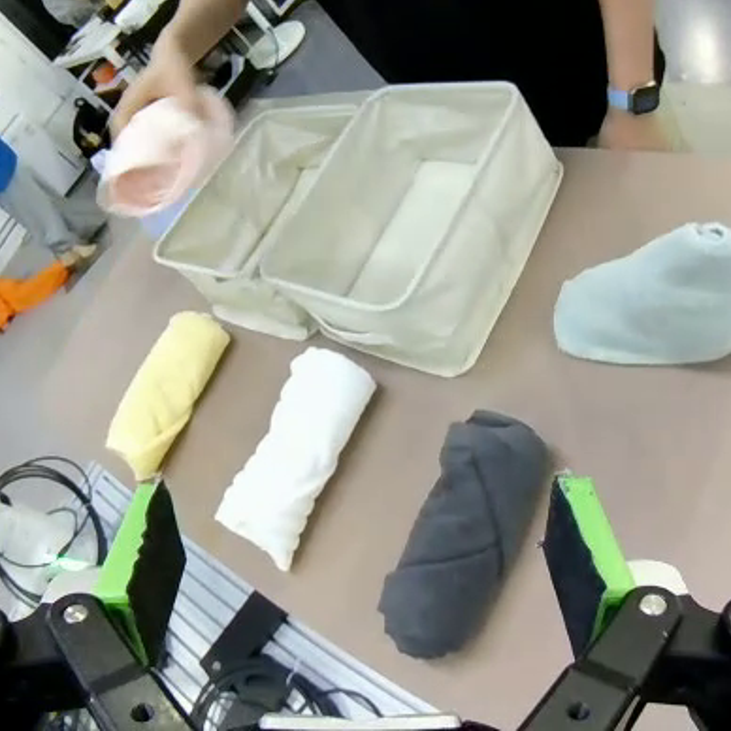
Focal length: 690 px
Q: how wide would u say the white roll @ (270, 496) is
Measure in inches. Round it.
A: 3
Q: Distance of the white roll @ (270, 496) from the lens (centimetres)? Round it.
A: 64
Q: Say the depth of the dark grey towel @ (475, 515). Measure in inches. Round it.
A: 21
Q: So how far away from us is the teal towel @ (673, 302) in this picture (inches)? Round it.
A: 18
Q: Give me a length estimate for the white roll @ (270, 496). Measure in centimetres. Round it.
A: 20
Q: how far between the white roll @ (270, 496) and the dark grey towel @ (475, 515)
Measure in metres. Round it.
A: 0.22
